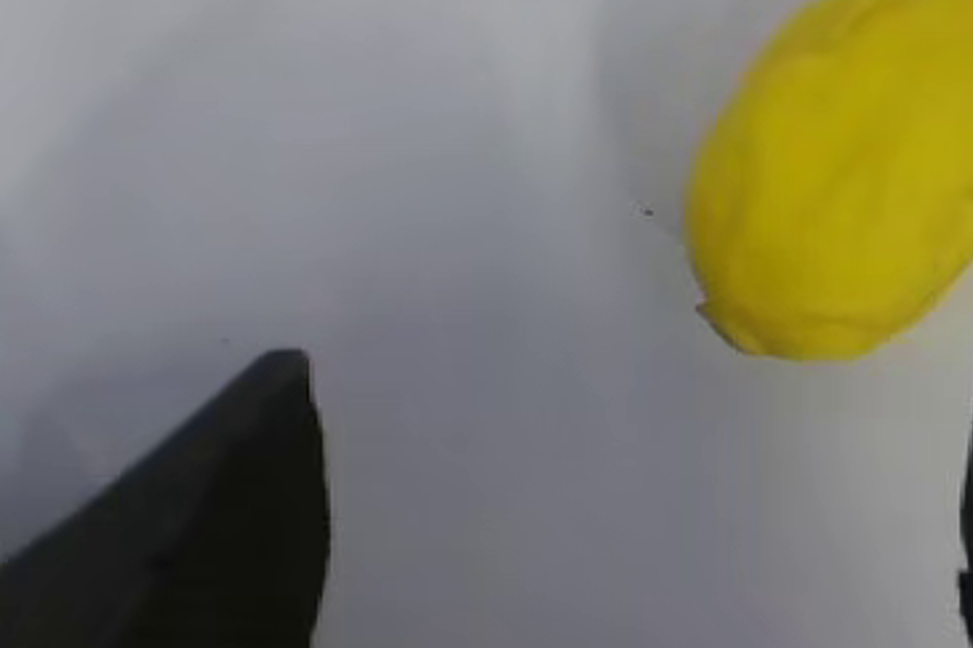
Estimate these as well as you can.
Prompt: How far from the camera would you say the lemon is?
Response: About 196 millimeters.

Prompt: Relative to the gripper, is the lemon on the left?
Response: No.

